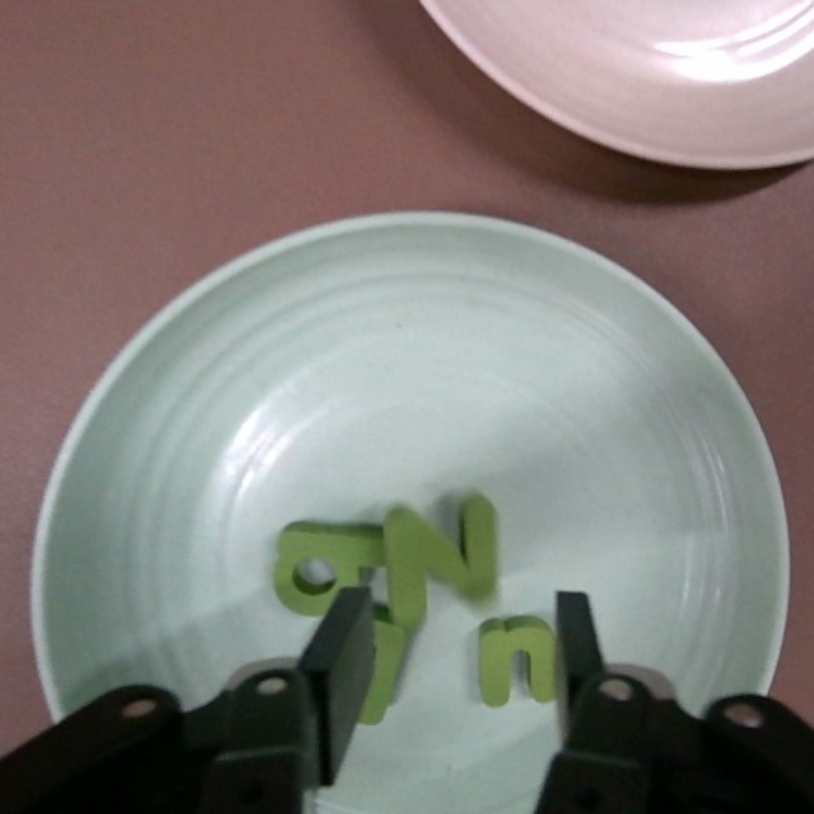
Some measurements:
Before grasping the mint green plate near column 409, row 354, does the gripper need to go left? Answer yes or no.

Yes.

left or right of the jaws: the cream-pink plate near column 706, row 21

right

Determine if the end effector, advanced 7 cm along its pointing direction, would still be short of the mint green plate near column 409, row 354. Answer yes or no.

No.

How far should I advance the hand so its fingertips are level with the cream-pink plate near column 706, row 21 (centimeters)? Leave out the unit.

6

